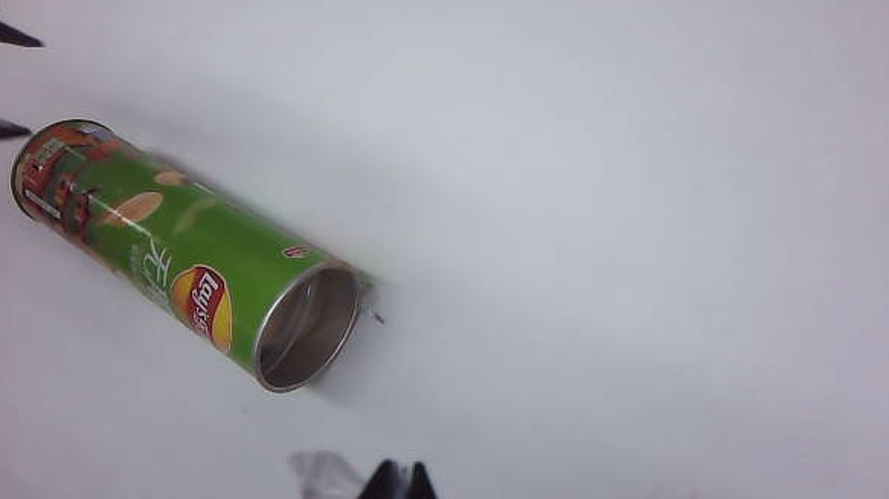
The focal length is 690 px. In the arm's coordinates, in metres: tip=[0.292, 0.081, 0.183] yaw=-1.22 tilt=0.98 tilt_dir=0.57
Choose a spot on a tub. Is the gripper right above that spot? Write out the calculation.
Tub: at (176, 254)
Where the gripper would land: (621, 491)
Error right in the image ≈ -0.193 m
Error up in the image ≈ 0.101 m
Image right, in the arm's axes = (cos(yaw), sin(yaw)) = (cos(-1.22), sin(-1.22)) = (0.344, -0.939)
Image up, in the arm's axes = (-sin(yaw), cos(yaw)) = (0.939, 0.344)
Move = error right × image right + error up × image up = -0.193 × (0.344, -0.939) + 0.101 × (0.939, 0.344) = (0.028, 0.216) m
Goal = tip + move = (0.292, 0.081) + (0.028, 0.216) = (0.320, 0.297) m
Distance to move = √(0.028² + 0.216²) = 0.218 m
Lined up (within 0.02 m)? 0.218 ≥ 0.02, so no
